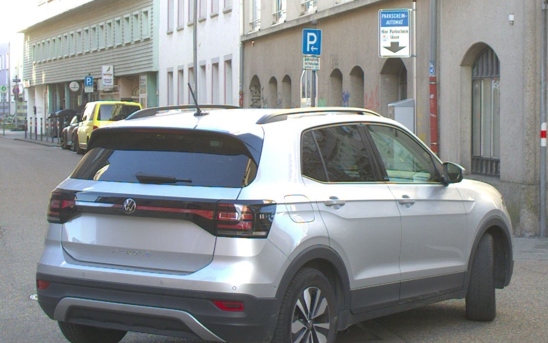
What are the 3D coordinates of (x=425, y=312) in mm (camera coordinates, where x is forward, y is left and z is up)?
(9283, -1000, -923)

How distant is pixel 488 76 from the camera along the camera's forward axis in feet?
67.0

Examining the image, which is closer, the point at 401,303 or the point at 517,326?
the point at 401,303

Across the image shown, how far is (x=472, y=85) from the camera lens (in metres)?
20.7

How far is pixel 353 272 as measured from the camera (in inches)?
330

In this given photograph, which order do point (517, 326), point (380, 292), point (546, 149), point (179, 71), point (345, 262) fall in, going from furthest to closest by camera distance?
point (179, 71) > point (546, 149) > point (517, 326) > point (380, 292) > point (345, 262)

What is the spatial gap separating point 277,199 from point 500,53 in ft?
41.0

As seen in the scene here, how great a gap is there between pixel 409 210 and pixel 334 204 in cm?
83

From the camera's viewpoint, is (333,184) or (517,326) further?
(517,326)

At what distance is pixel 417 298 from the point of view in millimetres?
9018

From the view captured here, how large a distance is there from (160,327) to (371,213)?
156 centimetres

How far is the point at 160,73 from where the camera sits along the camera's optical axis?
55.8 metres

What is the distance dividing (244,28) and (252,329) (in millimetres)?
33280

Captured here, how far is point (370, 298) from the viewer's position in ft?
28.3

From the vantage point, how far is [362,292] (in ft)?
27.7

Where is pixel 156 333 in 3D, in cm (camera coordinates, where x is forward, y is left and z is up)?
(791, 66, -91)

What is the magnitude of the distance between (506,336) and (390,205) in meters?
1.70

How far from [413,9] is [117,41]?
4352 centimetres

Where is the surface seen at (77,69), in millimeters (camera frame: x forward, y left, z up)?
(73800, 10395, 5331)

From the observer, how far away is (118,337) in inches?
333

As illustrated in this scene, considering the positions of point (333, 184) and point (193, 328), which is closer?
point (193, 328)

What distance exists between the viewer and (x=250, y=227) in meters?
7.47

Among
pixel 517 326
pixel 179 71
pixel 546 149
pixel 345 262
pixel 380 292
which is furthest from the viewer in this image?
pixel 179 71
